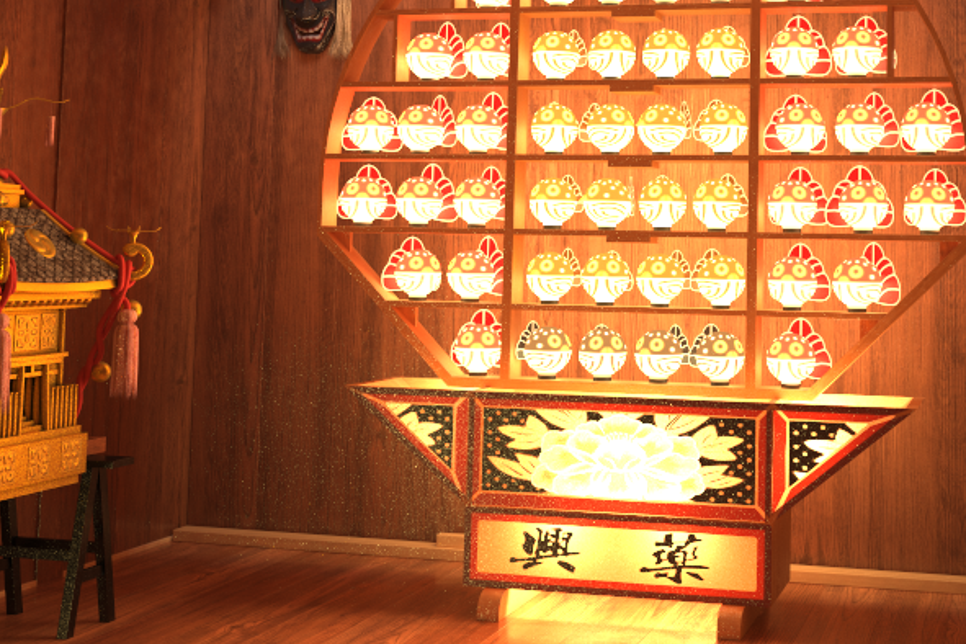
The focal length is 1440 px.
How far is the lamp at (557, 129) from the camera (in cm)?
430.5
